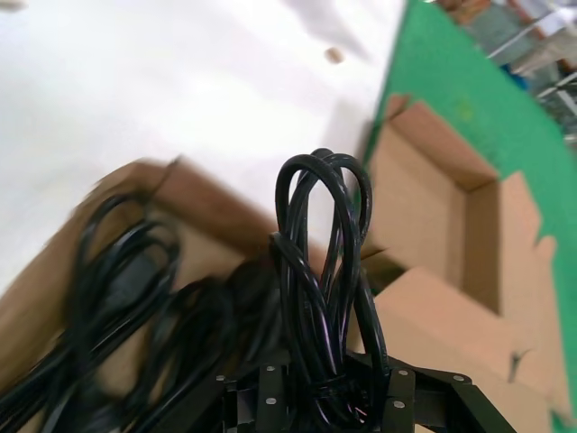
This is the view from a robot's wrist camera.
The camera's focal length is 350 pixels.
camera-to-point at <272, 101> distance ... 16 in
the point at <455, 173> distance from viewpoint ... 20 in
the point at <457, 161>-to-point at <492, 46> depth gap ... 127 in
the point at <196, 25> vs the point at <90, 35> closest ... the point at <90, 35>
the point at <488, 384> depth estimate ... 13 in
